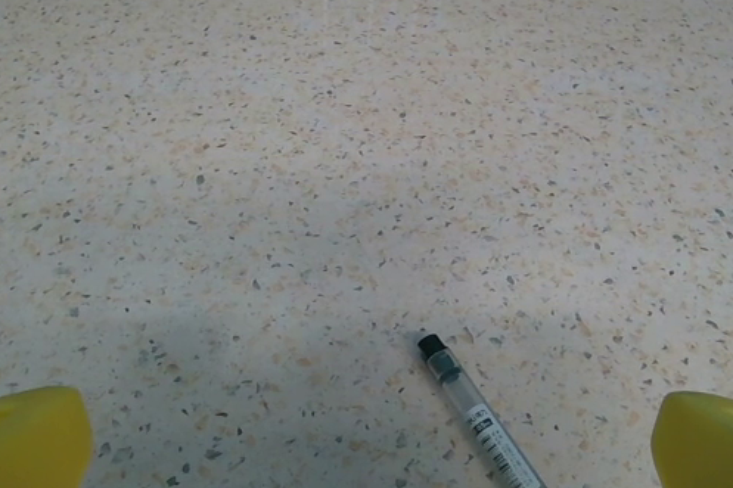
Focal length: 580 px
In the wrist camera image, what side-to-side and up-down translation aligns the tool tip with the pen?
[a] 42 millimeters left / 64 millimeters up
[b] 42 millimeters right / 64 millimeters down
[c] 42 millimeters right / 64 millimeters up
[d] 42 millimeters left / 64 millimeters down
Answer:
b
how far do the fingers have to go forward to get to the pen
[a] 37 millimeters
[b] 60 millimeters
Answer:
a
